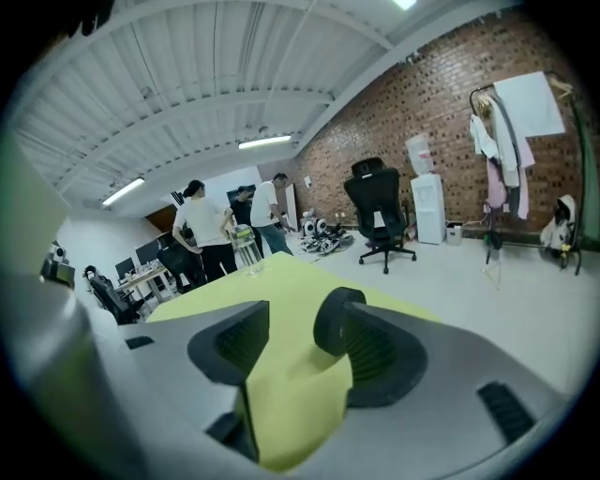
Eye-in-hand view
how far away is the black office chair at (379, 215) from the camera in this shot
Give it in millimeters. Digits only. 1341
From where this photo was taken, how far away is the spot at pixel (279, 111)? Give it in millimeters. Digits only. 2383
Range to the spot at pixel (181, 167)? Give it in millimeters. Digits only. 2692
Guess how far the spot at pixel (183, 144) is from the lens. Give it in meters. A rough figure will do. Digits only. 2.19
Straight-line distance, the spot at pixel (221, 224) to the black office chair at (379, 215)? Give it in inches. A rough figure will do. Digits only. 65
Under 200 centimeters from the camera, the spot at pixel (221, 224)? Yes
